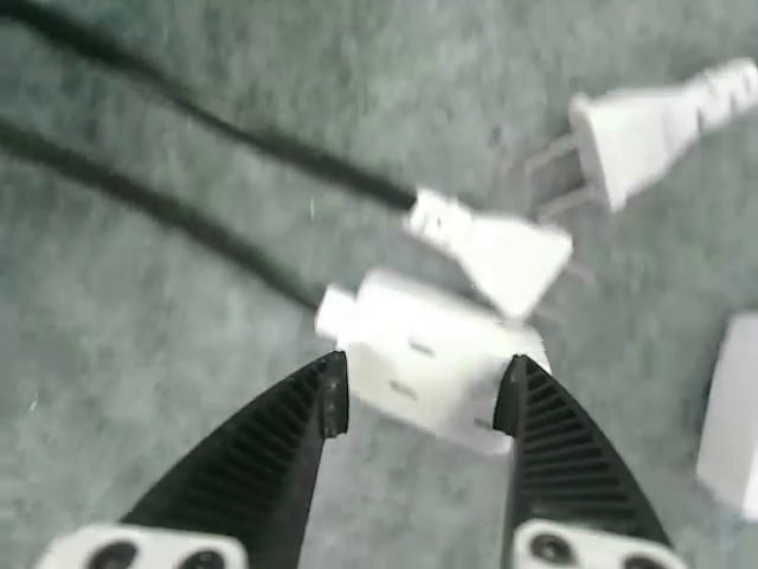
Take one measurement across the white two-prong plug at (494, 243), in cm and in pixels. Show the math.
Real size: about 4.0 cm
Edge pixels: (420, 188), (550, 285)
Size in pixels = sqrt((550 - 420)^2 + (285 - 188)^2) = 162 px
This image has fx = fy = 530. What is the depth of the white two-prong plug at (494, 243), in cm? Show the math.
Distance from the camera = focal length * real size / size in pixels = 530 * 4.0 / 162 = 13.1 cm
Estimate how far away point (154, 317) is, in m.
0.14
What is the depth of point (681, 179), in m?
0.13
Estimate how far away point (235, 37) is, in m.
0.12
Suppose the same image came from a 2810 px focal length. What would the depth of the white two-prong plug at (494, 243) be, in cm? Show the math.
Distance from the camera = focal length * real size / size in pixels = 2810 * 4.0 / 162 = 69.4 cm
